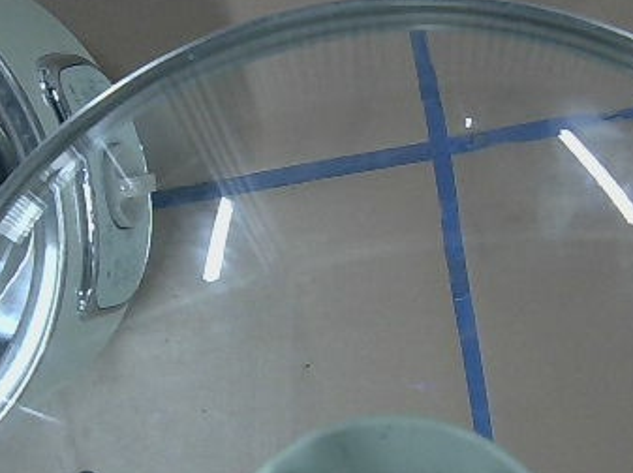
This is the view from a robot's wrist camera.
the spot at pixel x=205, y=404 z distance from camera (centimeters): 45
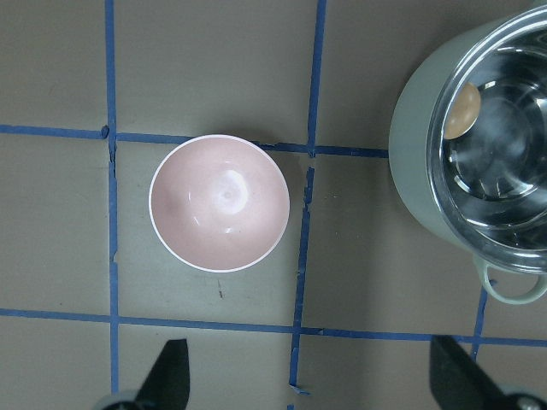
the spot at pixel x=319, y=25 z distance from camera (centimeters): 45
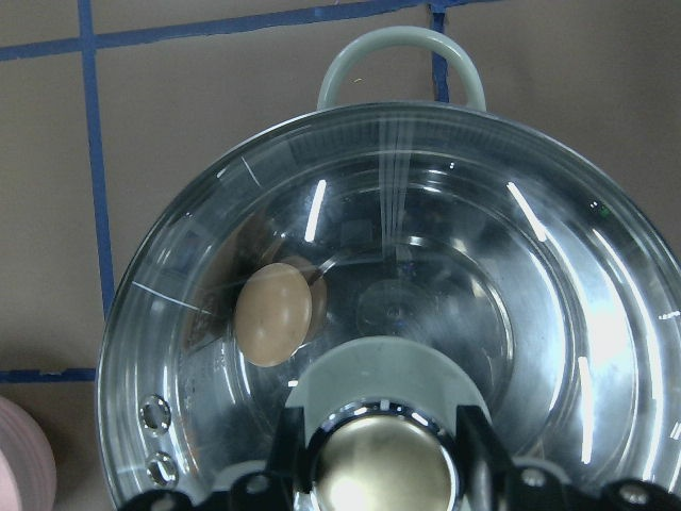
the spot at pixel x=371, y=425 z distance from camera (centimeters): 14
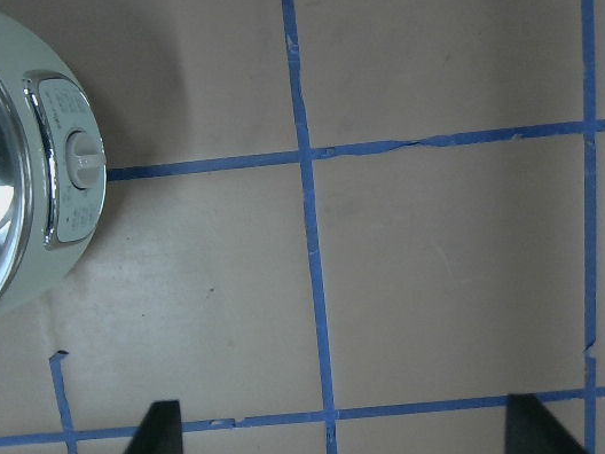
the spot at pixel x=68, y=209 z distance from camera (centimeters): 35
